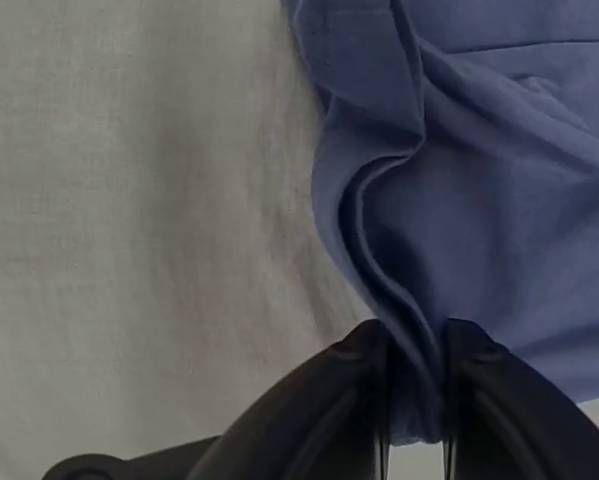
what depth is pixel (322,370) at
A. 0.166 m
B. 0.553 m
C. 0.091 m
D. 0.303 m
C
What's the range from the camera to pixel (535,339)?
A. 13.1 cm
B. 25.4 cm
A
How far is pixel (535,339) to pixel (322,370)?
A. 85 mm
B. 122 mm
A
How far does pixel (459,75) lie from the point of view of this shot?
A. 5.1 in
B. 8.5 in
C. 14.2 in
A
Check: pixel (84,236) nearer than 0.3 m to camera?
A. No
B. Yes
B
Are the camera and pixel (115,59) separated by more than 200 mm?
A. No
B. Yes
A
